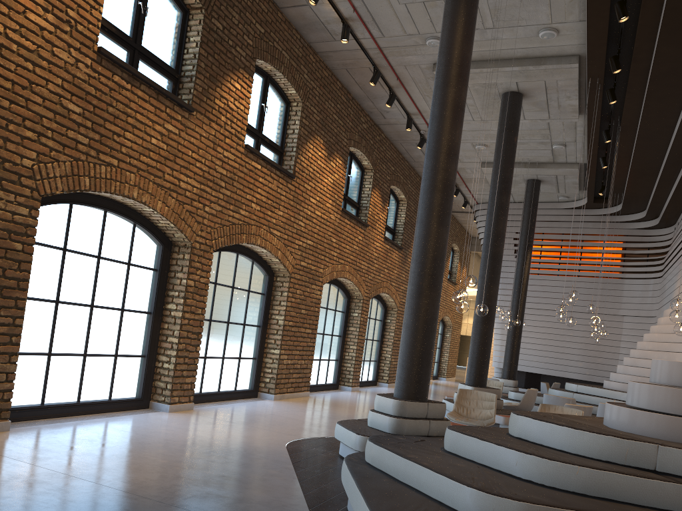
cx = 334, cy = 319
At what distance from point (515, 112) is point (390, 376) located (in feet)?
27.0

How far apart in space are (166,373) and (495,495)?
17.8 feet

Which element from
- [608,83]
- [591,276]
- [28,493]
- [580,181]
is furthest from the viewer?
[591,276]

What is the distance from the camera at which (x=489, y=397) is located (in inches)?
329

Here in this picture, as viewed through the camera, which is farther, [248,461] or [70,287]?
[70,287]

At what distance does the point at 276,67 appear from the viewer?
9.15 meters

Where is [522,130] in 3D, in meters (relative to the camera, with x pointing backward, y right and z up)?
(-12.58, 4.03, 4.04)

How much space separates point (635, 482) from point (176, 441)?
14.0 feet

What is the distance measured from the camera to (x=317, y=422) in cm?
844

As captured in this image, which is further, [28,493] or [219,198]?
[219,198]

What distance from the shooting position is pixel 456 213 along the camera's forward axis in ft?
68.3

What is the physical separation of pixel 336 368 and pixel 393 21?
751 cm

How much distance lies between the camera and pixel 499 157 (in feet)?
34.4

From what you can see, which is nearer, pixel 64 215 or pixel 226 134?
pixel 64 215

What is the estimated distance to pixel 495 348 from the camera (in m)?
19.1

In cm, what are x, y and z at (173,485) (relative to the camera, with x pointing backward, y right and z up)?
(-448, -123, -127)

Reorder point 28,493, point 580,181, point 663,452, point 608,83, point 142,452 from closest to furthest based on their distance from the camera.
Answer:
point 663,452, point 28,493, point 142,452, point 608,83, point 580,181

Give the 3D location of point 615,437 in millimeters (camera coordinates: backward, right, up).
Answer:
(-3666, 1758, -741)

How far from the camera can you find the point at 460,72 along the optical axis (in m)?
6.37

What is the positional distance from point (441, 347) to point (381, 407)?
17.8 m

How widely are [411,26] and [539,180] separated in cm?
768

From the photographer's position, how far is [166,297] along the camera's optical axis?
25.6ft

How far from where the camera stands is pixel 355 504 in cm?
365
